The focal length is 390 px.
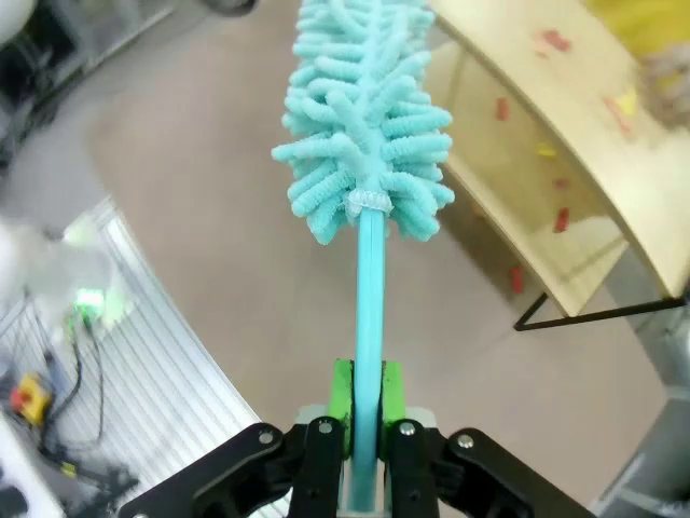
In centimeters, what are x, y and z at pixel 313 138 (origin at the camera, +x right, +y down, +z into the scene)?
(-1.1, -4.7, 13.7)

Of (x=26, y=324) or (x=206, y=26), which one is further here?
(x=206, y=26)

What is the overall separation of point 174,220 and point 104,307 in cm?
27.6

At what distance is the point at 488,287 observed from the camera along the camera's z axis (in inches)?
23.52

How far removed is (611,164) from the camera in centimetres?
27.0

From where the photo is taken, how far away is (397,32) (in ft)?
0.433

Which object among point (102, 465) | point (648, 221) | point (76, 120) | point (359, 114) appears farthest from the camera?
point (76, 120)

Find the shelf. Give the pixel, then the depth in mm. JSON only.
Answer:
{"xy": [564, 138], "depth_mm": 271}

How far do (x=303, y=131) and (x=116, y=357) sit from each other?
74.3 cm

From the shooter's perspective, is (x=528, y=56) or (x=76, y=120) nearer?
(x=528, y=56)

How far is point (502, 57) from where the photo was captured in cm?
28.1

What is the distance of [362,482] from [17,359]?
0.958 m

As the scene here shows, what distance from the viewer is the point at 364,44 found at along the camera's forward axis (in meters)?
0.135

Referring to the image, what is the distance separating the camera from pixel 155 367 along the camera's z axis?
688 millimetres

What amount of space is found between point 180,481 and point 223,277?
0.528 metres

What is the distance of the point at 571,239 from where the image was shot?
447 millimetres

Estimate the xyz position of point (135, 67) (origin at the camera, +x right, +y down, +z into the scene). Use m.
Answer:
(-1.096, -1.051, 1.645)

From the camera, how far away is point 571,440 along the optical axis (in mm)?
552
